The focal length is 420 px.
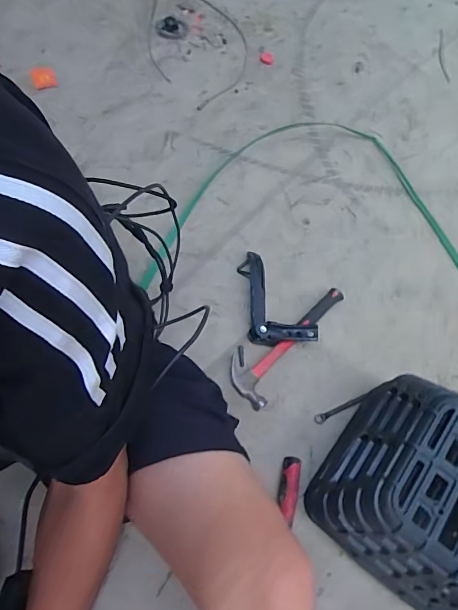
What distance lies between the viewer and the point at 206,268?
830 millimetres

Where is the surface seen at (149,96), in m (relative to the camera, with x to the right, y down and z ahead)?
(-0.185, -0.485, 0.975)

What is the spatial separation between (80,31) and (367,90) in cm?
74.3

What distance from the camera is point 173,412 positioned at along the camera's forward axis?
41.2 cm

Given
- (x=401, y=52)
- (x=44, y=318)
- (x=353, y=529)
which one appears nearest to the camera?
(x=44, y=318)

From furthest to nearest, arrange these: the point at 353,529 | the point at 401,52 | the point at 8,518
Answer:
the point at 401,52 > the point at 8,518 > the point at 353,529

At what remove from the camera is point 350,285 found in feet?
2.748

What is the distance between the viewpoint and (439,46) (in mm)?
1147

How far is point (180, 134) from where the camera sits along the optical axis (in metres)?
0.951

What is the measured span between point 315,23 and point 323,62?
141 mm

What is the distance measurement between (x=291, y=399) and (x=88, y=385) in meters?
0.534

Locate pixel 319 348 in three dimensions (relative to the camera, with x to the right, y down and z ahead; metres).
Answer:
(0.169, 0.082, 0.784)

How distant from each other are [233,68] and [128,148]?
1.175 feet

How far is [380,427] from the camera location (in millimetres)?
586

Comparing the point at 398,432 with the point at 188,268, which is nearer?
the point at 398,432

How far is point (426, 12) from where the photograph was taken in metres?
1.177

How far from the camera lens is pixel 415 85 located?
1.073m

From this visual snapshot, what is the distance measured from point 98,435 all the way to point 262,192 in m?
0.711

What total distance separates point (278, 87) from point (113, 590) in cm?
108.7

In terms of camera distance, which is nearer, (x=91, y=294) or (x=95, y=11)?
(x=91, y=294)

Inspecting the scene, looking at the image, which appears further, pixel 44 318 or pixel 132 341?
pixel 132 341

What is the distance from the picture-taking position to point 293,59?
3.499ft

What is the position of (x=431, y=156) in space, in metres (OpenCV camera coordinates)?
(0.481, -0.352, 0.989)
